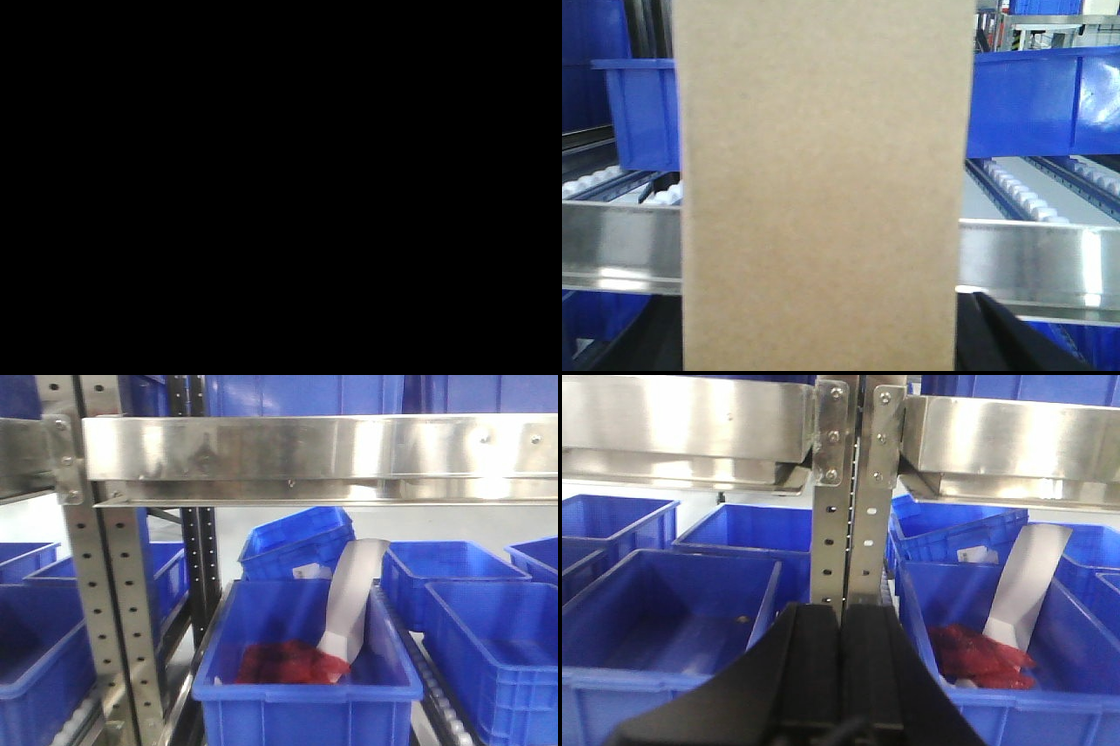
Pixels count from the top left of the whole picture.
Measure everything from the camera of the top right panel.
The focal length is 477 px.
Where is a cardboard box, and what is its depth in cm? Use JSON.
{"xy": [821, 200], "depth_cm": 7.7}
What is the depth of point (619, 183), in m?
0.746
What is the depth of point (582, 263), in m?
0.499
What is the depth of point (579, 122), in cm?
114.5
